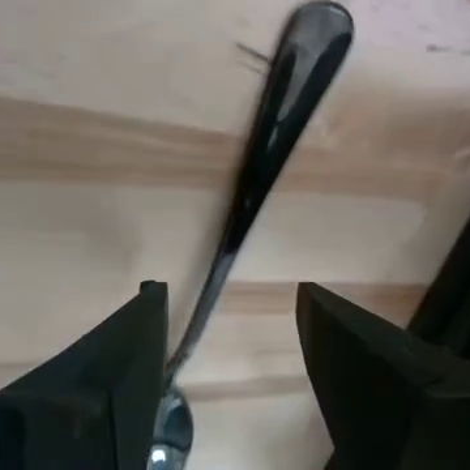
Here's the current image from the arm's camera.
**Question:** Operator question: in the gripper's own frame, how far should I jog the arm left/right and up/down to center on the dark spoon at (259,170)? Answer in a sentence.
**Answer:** To line the gripper up with the dark spoon at (259,170) in its own frame, it should move 0.4 cm to the right and 3.2 cm up.

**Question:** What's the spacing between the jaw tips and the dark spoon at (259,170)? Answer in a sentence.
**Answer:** Distance from the claw tips to the dark spoon at (259,170) is estimated at 3.5 cm.

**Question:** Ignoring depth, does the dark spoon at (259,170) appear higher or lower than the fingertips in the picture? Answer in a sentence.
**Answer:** In the picture, the dark spoon at (259,170) appears higher than the fingertips.

